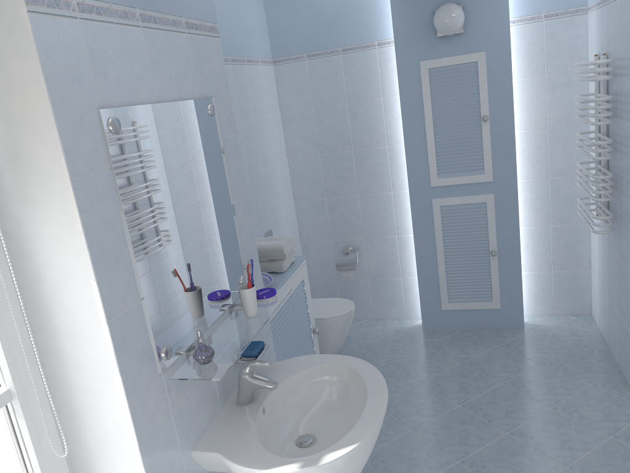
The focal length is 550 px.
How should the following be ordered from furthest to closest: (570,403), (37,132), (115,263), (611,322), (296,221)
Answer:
(296,221)
(611,322)
(570,403)
(115,263)
(37,132)

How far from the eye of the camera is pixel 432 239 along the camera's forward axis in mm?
3790

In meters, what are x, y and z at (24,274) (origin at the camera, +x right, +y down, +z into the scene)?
(-0.67, 0.09, 1.26)

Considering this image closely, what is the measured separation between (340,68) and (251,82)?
27.2 inches

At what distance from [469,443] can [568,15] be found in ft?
8.57

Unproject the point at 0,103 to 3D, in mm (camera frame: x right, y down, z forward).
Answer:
(-661, -279, 1148)

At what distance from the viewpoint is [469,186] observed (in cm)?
363

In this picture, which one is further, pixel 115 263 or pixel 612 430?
pixel 612 430

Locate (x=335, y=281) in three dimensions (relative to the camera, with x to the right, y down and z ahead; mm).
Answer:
(162, 355, 4287)

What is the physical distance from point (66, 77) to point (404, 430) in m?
2.41

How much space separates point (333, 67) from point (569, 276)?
2.21m

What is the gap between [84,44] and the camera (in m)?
1.23

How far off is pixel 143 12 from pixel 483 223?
2.77 metres

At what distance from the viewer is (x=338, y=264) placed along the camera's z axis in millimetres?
4077

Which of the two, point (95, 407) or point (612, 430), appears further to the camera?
point (612, 430)

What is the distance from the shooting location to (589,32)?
10.9 ft

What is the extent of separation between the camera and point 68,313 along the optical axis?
1262mm

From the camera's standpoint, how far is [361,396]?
72.3 inches

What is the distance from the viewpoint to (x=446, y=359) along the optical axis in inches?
139

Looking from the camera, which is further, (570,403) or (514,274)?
(514,274)

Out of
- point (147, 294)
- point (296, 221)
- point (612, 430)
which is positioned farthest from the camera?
point (296, 221)

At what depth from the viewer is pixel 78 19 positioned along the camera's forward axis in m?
1.22

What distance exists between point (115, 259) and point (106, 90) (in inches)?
15.7
